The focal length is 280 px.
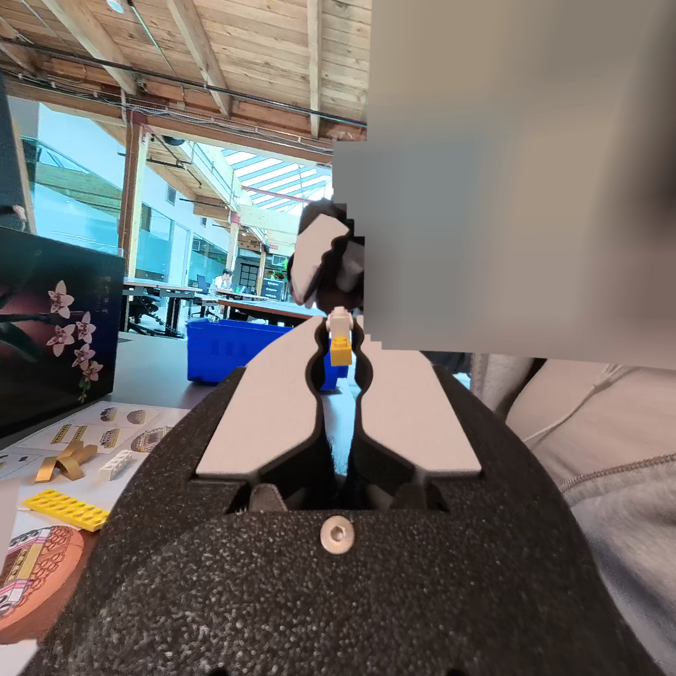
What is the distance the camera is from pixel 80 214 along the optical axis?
4.291 metres

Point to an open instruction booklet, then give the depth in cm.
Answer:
[110, 431], 30.4 cm

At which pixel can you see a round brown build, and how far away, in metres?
(33, 570), 0.151 metres

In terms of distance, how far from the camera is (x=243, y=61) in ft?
10.682

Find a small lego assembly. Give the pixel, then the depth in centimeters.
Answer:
(340, 347), 10.7 centimeters

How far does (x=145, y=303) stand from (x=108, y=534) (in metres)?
4.046

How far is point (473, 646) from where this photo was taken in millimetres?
38

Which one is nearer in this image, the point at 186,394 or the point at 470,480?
the point at 470,480

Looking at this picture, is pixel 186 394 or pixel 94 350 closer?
pixel 94 350

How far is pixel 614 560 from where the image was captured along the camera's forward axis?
0.146 meters

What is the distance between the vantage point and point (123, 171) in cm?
466.0

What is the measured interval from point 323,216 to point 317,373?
0.154m

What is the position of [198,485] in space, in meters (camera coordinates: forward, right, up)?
(0.062, -0.030, -0.032)

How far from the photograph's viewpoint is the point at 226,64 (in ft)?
10.987

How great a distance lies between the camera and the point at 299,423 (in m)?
0.075

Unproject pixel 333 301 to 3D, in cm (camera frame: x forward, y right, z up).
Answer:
(24.0, -0.3, 3.1)

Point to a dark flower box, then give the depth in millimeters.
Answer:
(55,329), 295 millimeters

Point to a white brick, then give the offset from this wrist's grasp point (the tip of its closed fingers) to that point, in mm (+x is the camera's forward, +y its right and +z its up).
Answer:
(117, 462), offset (96, -187, -114)

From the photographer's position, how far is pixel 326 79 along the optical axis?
3.312 m

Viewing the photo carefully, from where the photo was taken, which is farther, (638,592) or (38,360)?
(38,360)

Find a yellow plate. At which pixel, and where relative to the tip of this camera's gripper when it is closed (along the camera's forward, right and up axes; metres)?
(66, 508), offset (0.042, -0.179, -0.121)

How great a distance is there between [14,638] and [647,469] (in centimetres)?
31.2

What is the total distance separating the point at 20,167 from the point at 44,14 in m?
5.069
